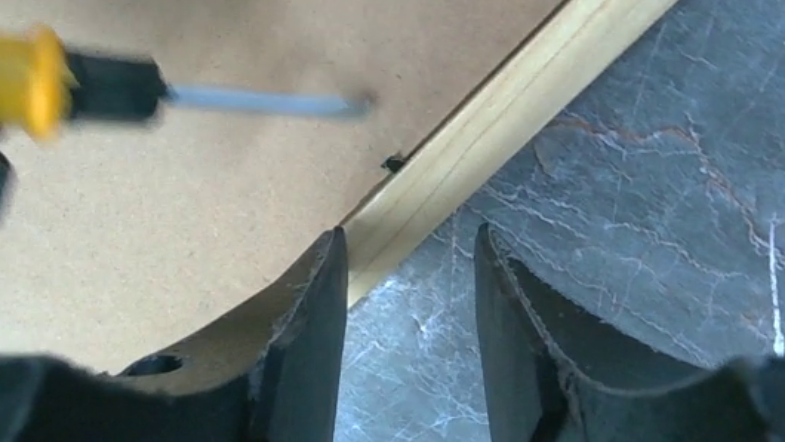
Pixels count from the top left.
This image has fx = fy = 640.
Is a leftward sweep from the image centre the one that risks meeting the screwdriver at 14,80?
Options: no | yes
yes
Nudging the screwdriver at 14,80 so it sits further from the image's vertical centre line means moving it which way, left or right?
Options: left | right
left
